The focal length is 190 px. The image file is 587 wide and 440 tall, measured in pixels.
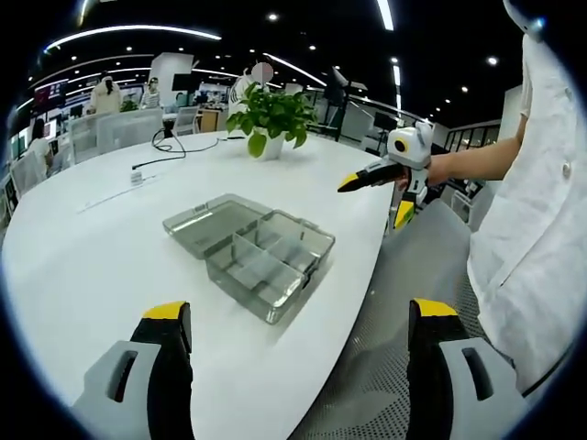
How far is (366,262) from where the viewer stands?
33.5cm

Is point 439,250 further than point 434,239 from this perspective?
No

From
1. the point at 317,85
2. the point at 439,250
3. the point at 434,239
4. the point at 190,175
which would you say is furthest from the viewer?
the point at 317,85

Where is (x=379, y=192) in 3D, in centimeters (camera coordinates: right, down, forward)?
(32.3, -10.7, 71.6)

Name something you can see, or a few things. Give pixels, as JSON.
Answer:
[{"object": "table", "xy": [111, 248]}]

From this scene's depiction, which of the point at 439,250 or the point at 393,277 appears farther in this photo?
the point at 393,277

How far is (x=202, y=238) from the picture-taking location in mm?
259

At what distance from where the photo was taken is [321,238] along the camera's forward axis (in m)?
0.305

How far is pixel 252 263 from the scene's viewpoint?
0.261 meters

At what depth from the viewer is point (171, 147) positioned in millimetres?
728

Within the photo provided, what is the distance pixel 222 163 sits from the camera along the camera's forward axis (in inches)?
24.77

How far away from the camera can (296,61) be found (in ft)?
12.920

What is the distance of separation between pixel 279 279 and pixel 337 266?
0.348 ft

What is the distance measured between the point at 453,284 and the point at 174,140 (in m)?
1.217

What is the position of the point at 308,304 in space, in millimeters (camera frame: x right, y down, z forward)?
(14, 113, 238)

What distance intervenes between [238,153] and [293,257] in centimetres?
62.1

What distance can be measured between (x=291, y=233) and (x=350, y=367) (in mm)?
234

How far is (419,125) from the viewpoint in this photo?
0.870 feet
